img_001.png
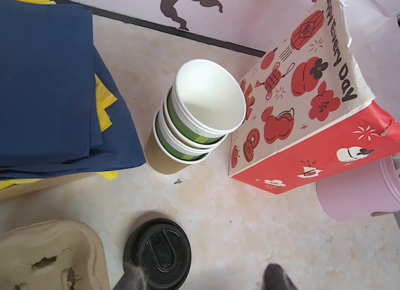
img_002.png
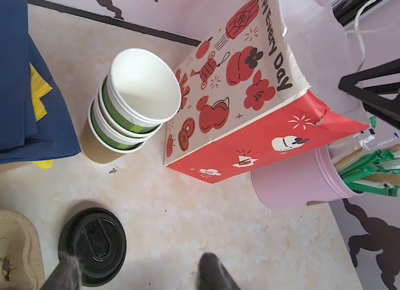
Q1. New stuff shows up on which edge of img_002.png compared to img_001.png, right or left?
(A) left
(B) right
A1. B

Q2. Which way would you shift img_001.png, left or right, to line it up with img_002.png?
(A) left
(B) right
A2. A

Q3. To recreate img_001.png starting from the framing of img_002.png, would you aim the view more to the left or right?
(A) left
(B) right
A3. A

